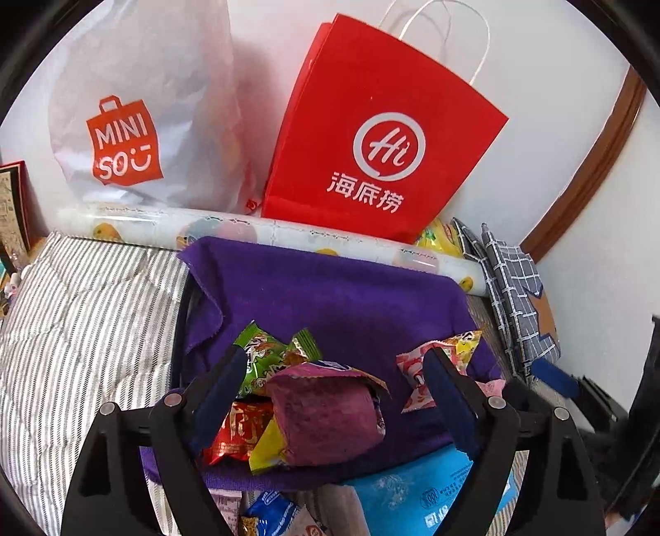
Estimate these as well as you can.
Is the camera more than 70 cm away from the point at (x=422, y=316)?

No

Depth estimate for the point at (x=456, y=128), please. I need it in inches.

~8.9 in

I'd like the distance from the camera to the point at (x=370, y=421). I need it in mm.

~122 mm

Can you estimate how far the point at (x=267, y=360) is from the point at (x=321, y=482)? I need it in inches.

~3.5 in

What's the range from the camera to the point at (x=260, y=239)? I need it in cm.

~24.1 cm

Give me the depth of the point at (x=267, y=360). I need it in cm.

~15.7 cm

